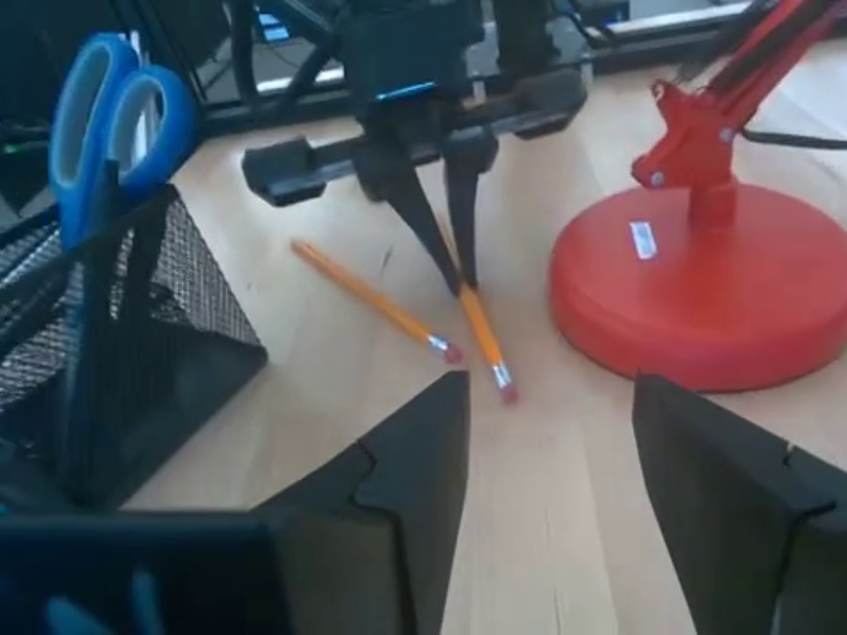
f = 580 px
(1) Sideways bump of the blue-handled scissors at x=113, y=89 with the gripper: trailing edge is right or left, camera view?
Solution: right
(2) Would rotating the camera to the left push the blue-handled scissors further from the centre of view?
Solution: no
